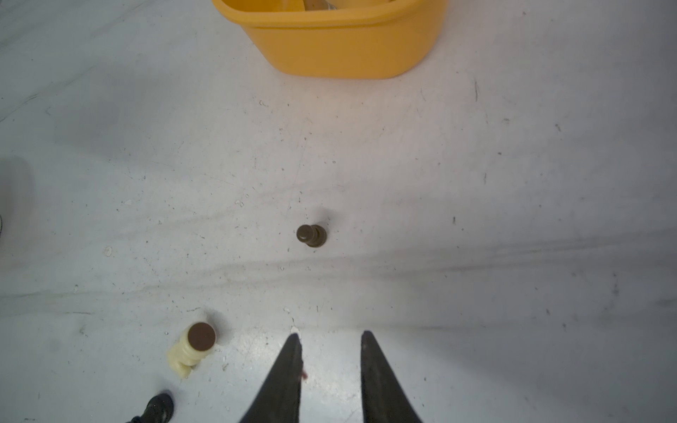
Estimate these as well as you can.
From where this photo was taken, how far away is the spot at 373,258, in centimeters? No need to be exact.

about 16 centimeters

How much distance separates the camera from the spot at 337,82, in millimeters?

about 192 millimeters

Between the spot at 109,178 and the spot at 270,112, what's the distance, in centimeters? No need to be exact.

about 18 centimeters

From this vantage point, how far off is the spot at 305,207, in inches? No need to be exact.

about 7 inches

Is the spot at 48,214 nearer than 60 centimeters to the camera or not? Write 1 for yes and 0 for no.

1

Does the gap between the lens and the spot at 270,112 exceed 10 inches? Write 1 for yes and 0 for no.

0

